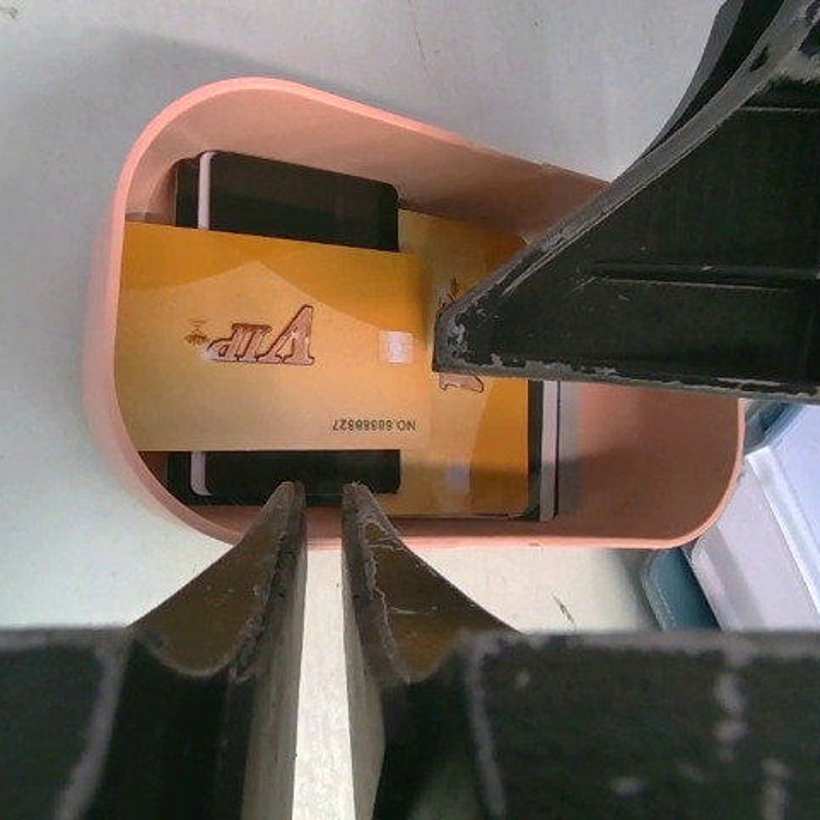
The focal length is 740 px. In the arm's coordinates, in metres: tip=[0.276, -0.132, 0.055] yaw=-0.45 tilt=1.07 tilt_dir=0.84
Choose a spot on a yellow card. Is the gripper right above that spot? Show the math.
Yellow card: pixel (274, 359)
Spot straight below the gripper: (238, 500)
Error right in the image ≈ 0.004 m
Error up in the image ≈ 0.036 m
Image right, in the arm's axes = (cos(yaw), sin(yaw)) = (cos(-0.45), sin(-0.45)) = (0.900, -0.435)
Image up, in the arm's axes = (-sin(yaw), cos(yaw)) = (0.435, 0.900)
Move = error right * image right + error up * image up = 0.004 * (0.900, -0.435) + 0.036 * (0.435, 0.900) = (0.019, 0.031) m
Goal = tip + move = (0.276, -0.132) + (0.019, 0.031) = (0.295, -0.101) m
Distance to move = sqrt(0.019^2 + 0.031^2) = 0.036 m
Lined up (within 0.02 m)? 0.036 >= 0.02, so no
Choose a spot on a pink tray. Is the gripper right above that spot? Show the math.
Pink tray: pixel (660, 439)
Spot straight below the gripper: (238, 500)
Error right in the image ≈ 0.131 m
Error up in the image ≈ 0.019 m
Image right, in the arm's axes = (cos(yaw), sin(yaw)) = (cos(-0.45), sin(-0.45)) = (0.900, -0.435)
Image up, in the arm's axes = (-sin(yaw), cos(yaw)) = (0.435, 0.900)
Move = error right * image right + error up * image up = 0.131 * (0.900, -0.435) + 0.019 * (0.435, 0.900) = (0.126, -0.040) m
Goal = tip + move = (0.276, -0.132) + (0.126, -0.040) = (0.402, -0.172) m
Distance to move = sqrt(0.126^2 + (-0.040)^2) = 0.132 m
Lined up (within 0.02 m)? 0.132 >= 0.02, so no
